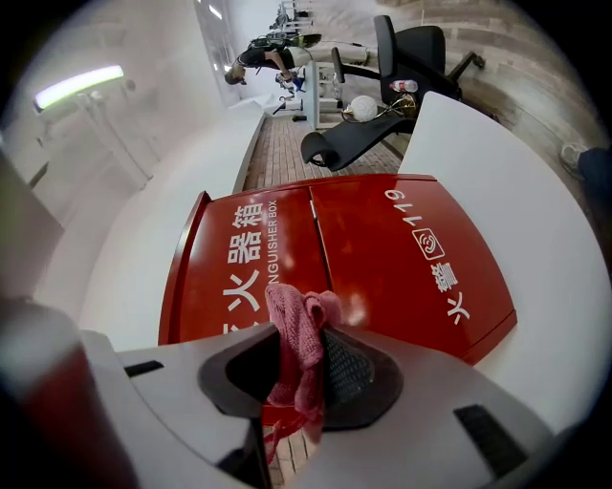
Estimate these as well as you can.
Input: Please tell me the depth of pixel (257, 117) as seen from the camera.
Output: 1.66m
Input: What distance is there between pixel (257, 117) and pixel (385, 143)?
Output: 1.82m
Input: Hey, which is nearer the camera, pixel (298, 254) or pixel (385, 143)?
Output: Pixel (298, 254)
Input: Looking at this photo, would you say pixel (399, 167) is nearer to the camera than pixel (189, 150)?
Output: Yes
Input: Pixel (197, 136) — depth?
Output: 1.63m
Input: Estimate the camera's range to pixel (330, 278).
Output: 0.15m
